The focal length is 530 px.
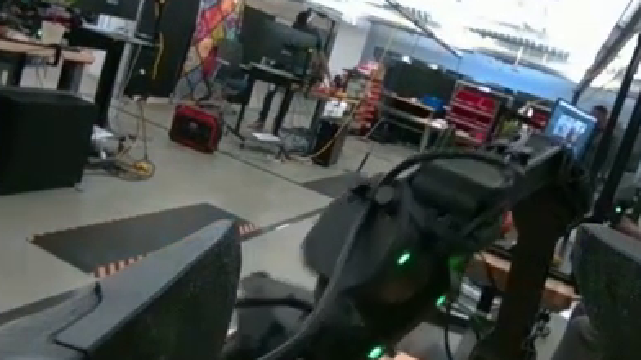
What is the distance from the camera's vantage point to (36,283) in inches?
100.83

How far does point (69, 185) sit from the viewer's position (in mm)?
3790

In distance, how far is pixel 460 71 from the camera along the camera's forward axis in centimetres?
547.1

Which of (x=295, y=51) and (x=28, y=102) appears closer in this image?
(x=28, y=102)

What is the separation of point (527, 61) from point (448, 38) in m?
0.849

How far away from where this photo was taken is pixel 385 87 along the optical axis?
5.761 m

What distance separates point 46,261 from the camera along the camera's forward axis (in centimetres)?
277.8

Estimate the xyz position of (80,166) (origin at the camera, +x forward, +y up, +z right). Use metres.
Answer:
(3.808, 0.102, -1.640)

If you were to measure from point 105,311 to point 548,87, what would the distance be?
223.69 inches

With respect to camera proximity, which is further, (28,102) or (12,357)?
(28,102)

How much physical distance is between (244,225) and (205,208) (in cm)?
35.3

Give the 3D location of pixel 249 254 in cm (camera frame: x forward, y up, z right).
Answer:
(354.1, -48.1, -45.4)

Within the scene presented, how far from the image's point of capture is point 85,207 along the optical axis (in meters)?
3.557

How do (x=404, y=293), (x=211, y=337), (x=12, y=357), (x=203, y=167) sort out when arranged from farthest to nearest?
1. (x=203, y=167)
2. (x=404, y=293)
3. (x=211, y=337)
4. (x=12, y=357)

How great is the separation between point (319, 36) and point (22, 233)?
12.008ft

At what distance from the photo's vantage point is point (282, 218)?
14.588 ft

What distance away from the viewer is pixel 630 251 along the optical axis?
3.33 inches

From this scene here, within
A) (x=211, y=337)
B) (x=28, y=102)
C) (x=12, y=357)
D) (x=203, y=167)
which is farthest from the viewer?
(x=203, y=167)

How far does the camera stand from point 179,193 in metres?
4.283

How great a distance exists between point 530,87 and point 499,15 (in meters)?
0.810

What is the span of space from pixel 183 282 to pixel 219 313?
0.055 ft

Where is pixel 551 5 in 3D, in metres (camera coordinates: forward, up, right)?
(5.048, 1.755, 2.328)
